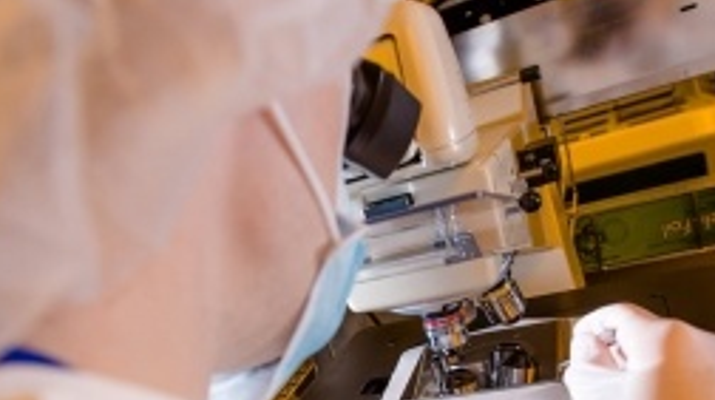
<question>The blue face mask at 313,313 and the microscope at 452,211: distance in cm? No need to be exact.</question>
<answer>24 cm</answer>
<question>Depth reading at the microscope at 452,211 in cm? No need to be exact.</question>
<answer>56 cm</answer>
<question>Give me the range from the camera to the blue face mask at 313,313. (Unit: cm) No need to be exact.</question>
<answer>34 cm</answer>
